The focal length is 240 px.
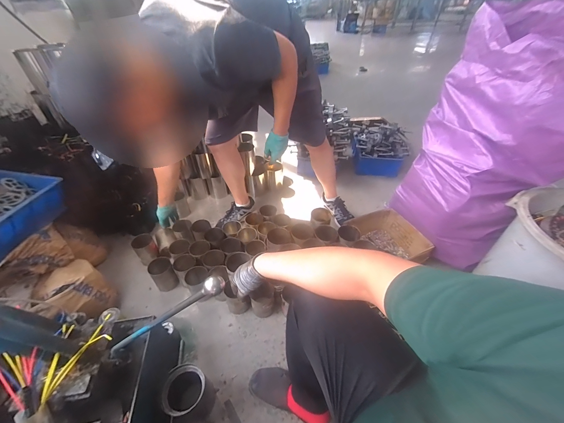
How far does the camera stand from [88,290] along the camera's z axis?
2.914 feet

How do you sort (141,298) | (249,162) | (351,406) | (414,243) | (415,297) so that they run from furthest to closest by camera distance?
(249,162) → (414,243) → (141,298) → (351,406) → (415,297)

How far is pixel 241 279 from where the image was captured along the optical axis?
0.573 metres

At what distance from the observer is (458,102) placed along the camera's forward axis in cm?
85.3

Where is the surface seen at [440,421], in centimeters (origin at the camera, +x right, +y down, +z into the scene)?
(14.2, 18.8, 21.9)

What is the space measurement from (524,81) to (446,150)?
263 mm

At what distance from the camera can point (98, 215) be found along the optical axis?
1.166 m

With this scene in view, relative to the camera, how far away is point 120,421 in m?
0.544

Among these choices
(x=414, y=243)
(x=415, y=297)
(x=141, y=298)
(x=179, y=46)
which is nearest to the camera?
(x=415, y=297)

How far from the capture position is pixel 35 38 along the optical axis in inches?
47.00

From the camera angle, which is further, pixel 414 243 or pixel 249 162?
pixel 249 162

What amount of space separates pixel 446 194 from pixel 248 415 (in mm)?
1002

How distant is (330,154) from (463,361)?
3.489ft

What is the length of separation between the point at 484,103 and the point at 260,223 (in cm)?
95.2

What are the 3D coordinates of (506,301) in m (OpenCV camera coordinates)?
(0.207, 0.083, 0.225)

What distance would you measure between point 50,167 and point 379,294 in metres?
1.371

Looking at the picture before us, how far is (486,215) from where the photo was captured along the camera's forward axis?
86.1 centimetres

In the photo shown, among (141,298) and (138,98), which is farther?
(141,298)

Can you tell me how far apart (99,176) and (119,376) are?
920 millimetres

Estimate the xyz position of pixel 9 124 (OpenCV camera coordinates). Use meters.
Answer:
(-1.145, -0.365, 1.025)

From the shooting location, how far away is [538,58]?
65.8 cm

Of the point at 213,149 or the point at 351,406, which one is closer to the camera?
the point at 351,406

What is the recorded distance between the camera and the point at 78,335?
57.9cm
